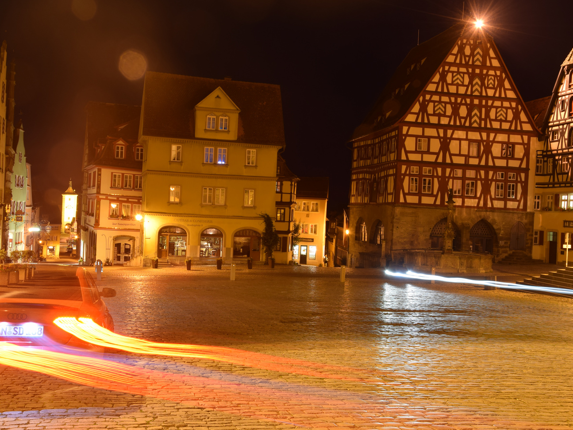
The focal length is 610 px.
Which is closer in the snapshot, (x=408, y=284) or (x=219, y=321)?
(x=219, y=321)

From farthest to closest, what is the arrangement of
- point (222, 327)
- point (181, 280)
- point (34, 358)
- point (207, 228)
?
point (207, 228)
point (181, 280)
point (222, 327)
point (34, 358)

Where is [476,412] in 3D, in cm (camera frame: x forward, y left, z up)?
(721, -221, -229)

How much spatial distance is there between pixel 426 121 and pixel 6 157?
3189 cm

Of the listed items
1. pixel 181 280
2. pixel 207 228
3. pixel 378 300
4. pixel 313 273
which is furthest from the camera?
pixel 207 228

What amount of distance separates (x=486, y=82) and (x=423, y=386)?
42.2 metres

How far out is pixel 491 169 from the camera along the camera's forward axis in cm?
4797

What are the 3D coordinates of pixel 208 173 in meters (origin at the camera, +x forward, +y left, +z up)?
(41.82, 5.40, 2.84)

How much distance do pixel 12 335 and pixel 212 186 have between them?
115ft

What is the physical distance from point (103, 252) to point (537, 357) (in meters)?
41.3

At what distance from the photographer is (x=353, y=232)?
2212 inches

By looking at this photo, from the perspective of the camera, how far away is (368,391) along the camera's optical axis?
8011mm

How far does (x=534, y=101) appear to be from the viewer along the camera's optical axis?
56112 millimetres

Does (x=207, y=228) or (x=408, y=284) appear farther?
(x=207, y=228)

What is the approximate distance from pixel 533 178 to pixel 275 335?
42255mm

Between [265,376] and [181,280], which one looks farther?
[181,280]

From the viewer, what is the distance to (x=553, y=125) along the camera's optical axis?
50.1 meters

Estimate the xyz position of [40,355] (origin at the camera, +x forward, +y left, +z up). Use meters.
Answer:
(7.84, 3.21, -1.83)

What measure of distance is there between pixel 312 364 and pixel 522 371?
10.7ft

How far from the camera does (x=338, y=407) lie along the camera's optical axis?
7167 millimetres

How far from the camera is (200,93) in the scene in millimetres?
44222

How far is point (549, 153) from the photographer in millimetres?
50216

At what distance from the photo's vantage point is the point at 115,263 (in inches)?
1891
